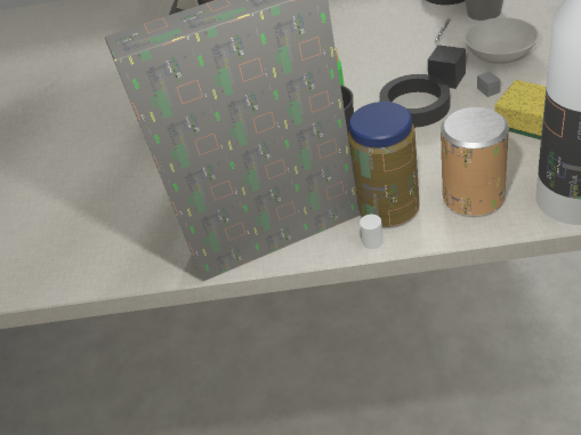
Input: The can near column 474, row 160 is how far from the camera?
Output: It's 0.72 meters away.
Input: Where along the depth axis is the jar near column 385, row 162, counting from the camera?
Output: Its depth is about 0.72 meters.
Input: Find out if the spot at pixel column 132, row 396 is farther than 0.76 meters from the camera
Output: Yes
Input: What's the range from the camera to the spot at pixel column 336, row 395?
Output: Looks like 1.54 meters.
